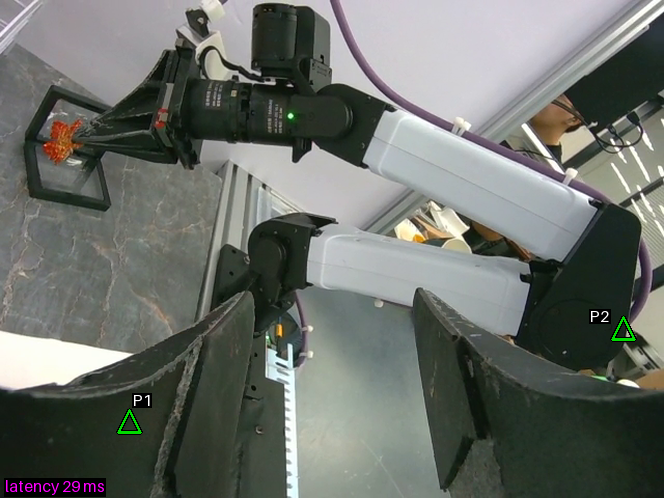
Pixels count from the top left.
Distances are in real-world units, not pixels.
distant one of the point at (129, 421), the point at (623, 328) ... The point at (623, 328)
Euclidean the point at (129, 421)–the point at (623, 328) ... 32.2 centimetres
